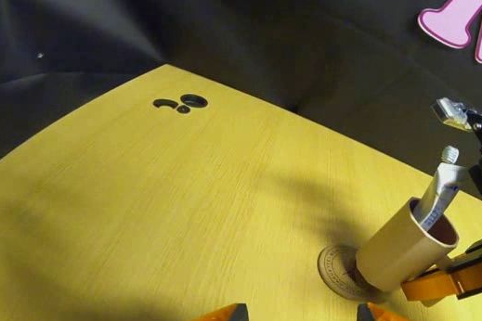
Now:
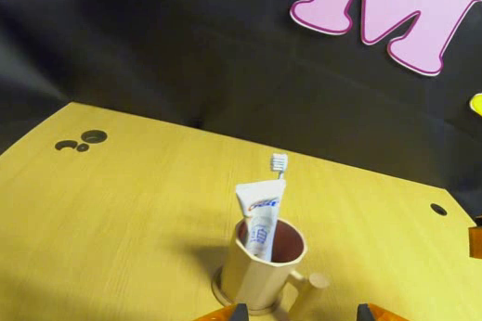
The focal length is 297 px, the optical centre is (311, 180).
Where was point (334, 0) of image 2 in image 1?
[459, 15]
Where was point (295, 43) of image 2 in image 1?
[415, 48]
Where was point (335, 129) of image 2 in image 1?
[429, 137]
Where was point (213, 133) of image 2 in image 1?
[308, 120]
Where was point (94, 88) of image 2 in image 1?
[196, 54]
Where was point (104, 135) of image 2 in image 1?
[204, 102]
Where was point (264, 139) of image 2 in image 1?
[357, 135]
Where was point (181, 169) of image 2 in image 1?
[284, 151]
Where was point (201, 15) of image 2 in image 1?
[330, 2]
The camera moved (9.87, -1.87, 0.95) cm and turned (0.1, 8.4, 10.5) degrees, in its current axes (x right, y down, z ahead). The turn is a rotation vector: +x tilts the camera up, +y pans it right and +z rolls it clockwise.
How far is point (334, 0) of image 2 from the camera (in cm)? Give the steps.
Match in image 1: (459, 15)
Lens distortion: too large to triangulate
Depth by eye ≈ 44.8 cm
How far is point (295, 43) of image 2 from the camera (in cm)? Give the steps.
Match in image 1: (415, 48)
Lens distortion: too large to triangulate
Depth by eye ≈ 50.8 cm
